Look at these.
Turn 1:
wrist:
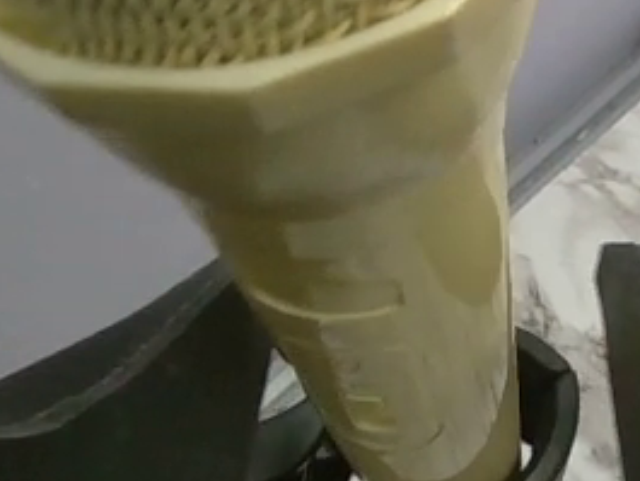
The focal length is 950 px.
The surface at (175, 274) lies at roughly 45.3 centimetres from the camera.
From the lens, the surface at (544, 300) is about 56.1 centimetres away.
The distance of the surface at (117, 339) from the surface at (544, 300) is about 47.8 centimetres.
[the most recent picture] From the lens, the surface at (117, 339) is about 11.0 centimetres away.
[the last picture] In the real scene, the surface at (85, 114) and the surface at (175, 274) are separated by 38.5 centimetres, point to point.
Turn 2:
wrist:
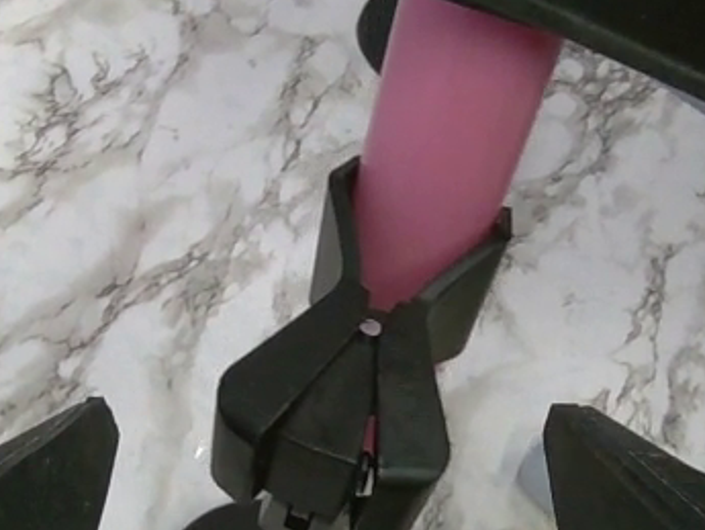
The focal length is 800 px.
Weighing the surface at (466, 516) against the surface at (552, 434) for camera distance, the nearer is the surface at (552, 434).
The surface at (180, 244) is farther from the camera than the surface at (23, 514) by 39.1 centimetres.
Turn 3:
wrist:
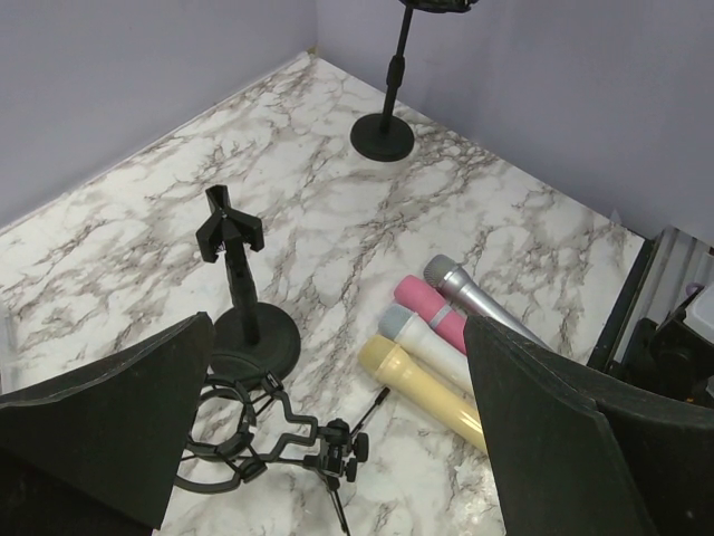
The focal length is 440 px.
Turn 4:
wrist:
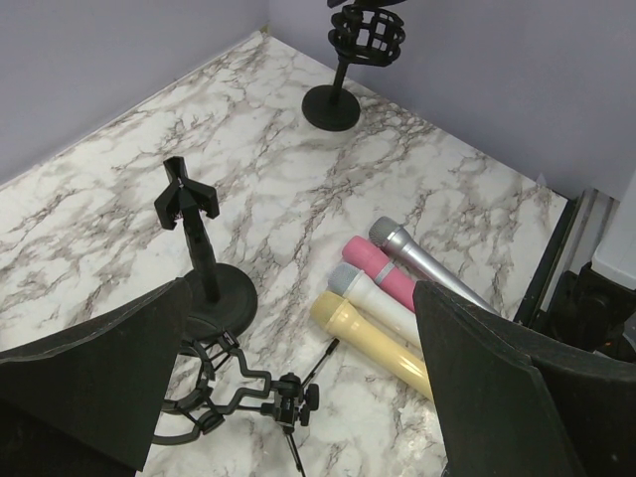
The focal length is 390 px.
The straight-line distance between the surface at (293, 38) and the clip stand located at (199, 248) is 67.4 centimetres.
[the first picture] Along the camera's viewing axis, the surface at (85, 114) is 7.1 centimetres out.
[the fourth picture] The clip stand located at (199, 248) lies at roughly 37.6 centimetres from the camera.
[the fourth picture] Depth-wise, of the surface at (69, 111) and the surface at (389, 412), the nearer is the surface at (389, 412).
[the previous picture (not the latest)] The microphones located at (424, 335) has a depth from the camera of 51.4 centimetres.
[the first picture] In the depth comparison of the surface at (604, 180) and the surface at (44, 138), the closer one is the surface at (44, 138).
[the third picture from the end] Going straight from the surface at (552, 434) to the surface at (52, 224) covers 41.0 centimetres.
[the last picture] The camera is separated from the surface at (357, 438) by 44.8 centimetres.
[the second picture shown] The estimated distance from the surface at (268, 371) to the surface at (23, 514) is 4.7 centimetres.
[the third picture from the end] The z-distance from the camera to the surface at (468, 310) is 17.0 centimetres.
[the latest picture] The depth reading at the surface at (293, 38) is 86.3 centimetres.
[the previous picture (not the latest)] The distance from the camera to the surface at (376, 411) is 50.0 centimetres.
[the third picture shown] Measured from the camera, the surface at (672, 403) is 7.4 centimetres away.
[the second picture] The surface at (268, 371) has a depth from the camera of 14.1 centimetres.
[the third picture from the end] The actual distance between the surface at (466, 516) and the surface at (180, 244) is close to 23.9 centimetres.
